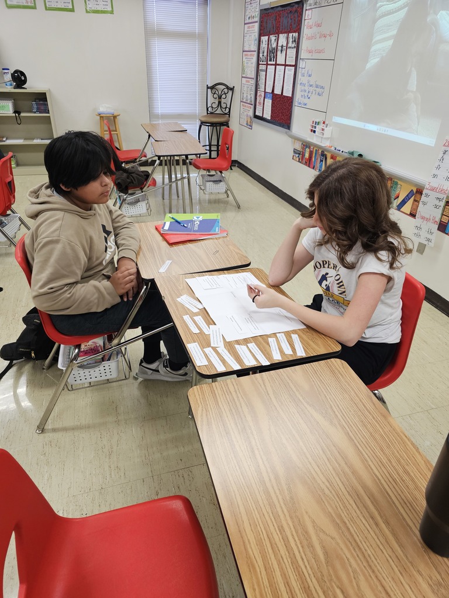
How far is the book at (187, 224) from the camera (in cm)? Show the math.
Edges: (163, 223), (220, 223)
Actual span ~ 28.9 cm
Span in pixels = 220 - 163 = 57 px
Focal length ~ 400 px
Depth = focal length * actual span / span in pixels = 400 * 28.9 / 57 = 202.8 cm
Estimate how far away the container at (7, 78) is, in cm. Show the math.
Edges: (5, 67), (9, 88)
Actual span ~ 26.1 cm
Span in pixels = sqrt((9 - 5)**2 + (88 - 67)**2) = 21 px
Depth = focal length * actual span / span in pixels = 400 * 26.1 / 21 = 497.1 cm
